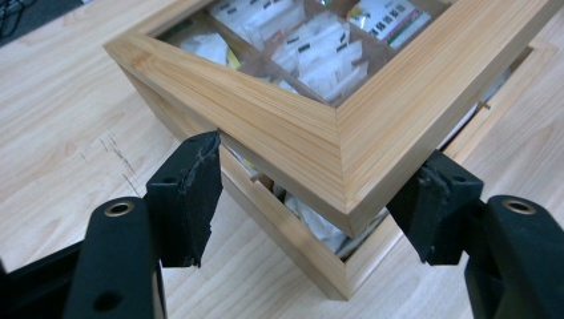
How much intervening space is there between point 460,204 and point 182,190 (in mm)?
73

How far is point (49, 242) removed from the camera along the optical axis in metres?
0.231

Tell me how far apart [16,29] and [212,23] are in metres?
1.717

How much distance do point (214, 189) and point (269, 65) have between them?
0.136 meters

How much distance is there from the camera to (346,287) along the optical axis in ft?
0.461

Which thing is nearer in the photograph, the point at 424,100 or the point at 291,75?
the point at 424,100

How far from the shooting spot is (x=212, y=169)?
0.315 ft

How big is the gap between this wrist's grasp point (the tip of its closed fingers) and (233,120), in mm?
26

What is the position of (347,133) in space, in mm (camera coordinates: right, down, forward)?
(20, -8, 89)

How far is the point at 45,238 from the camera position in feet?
0.763

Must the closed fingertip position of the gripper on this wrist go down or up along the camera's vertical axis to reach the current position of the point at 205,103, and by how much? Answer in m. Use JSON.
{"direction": "up", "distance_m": 0.021}

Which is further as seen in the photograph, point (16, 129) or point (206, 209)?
point (16, 129)

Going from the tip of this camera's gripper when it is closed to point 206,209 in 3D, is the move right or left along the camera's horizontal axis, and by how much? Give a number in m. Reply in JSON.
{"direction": "left", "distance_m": 0.029}

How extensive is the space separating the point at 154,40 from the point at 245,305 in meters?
0.195

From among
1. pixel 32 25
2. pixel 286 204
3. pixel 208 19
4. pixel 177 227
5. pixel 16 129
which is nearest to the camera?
pixel 177 227

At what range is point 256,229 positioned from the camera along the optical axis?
22.9cm

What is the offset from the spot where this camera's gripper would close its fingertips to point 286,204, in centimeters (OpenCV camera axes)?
(-0.2, 3.1, 6.3)

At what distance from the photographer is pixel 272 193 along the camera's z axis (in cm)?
16.4

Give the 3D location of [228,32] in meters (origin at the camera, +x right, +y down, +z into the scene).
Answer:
(-0.043, -0.100, 0.226)

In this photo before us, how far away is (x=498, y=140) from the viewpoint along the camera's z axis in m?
0.255

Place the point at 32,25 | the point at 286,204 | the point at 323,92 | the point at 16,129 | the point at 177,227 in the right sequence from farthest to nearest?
the point at 32,25, the point at 16,129, the point at 323,92, the point at 286,204, the point at 177,227

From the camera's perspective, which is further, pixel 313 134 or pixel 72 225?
pixel 72 225

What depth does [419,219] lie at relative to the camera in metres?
0.085

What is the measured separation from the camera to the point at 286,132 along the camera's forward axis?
0.097 metres

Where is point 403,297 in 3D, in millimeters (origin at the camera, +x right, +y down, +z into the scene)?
(86, 98, 204)

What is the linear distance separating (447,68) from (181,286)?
0.215 m

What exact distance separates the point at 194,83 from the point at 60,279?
10.6 cm
